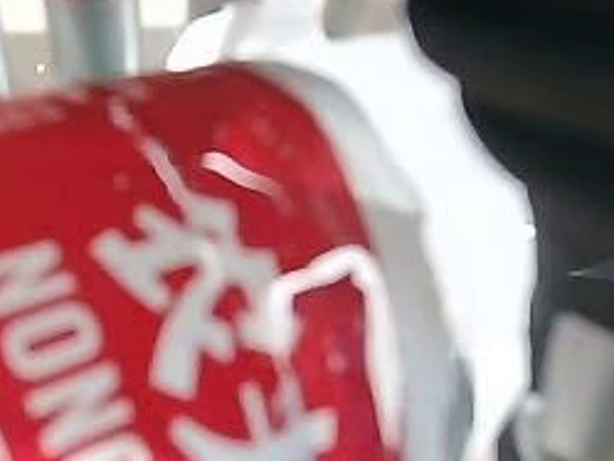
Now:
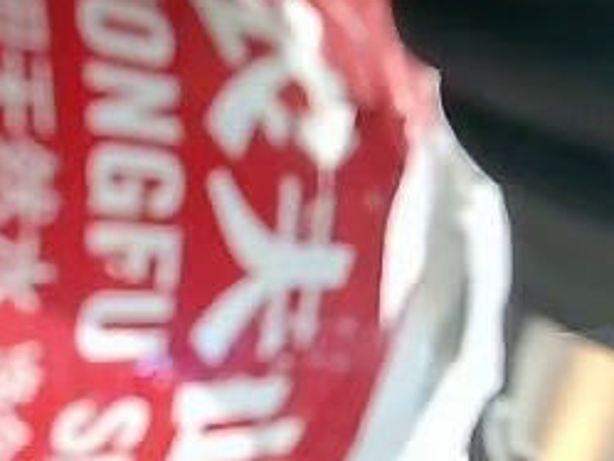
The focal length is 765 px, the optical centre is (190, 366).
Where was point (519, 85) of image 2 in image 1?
on the gripper
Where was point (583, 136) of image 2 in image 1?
on the gripper
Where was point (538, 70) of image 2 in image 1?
on the gripper
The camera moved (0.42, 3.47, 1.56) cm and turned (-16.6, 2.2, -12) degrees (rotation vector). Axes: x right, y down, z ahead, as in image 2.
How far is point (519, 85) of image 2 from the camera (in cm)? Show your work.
In image 1: it moves with the camera, so can't triangulate
Depth ≈ 7.9 cm
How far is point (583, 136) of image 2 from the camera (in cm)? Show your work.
In image 1: it moves with the camera, so can't triangulate
Depth ≈ 7.9 cm
